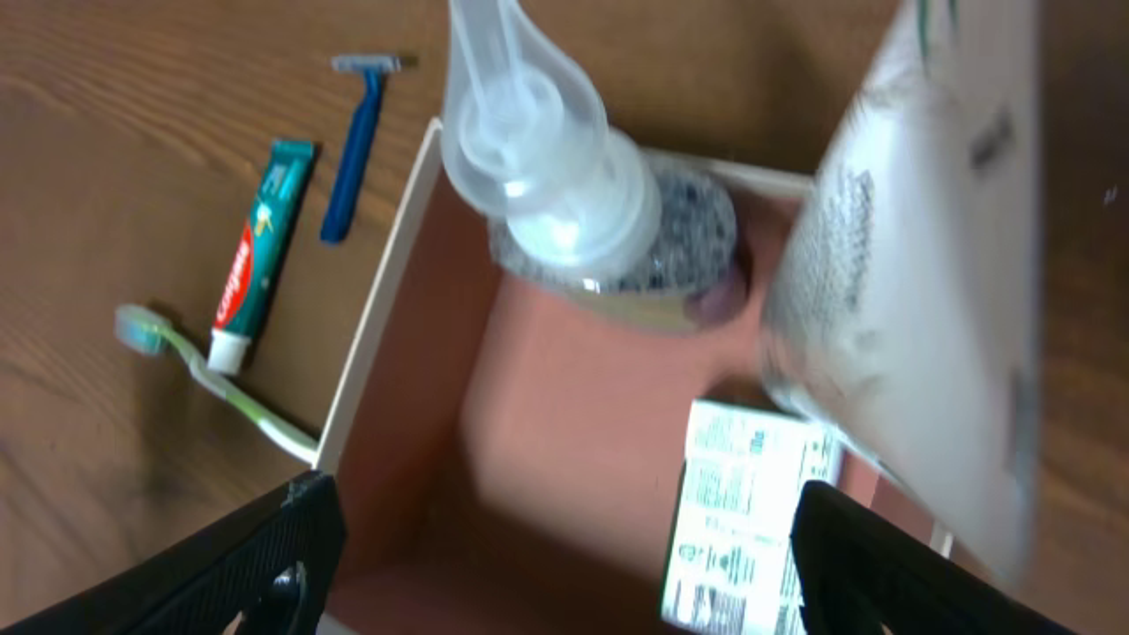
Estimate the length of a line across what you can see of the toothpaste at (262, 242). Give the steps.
Real size ≈ 14.6 cm
Edge pixels: (222, 372), (294, 142)
Apparent size = √((294 − 222)² + (372 − 142)²) = 241 px
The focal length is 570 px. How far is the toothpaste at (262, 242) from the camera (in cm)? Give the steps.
Distance = focal length × real size / apparent size = 570 × 14.6 / 241 = 34.5 cm
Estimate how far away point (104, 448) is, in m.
0.370
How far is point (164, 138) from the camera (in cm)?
40.3
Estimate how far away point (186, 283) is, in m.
0.371
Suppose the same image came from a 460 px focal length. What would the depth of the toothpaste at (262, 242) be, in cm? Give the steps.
Distance = focal length × real size / apparent size = 460 × 14.6 / 241 = 27.9 cm
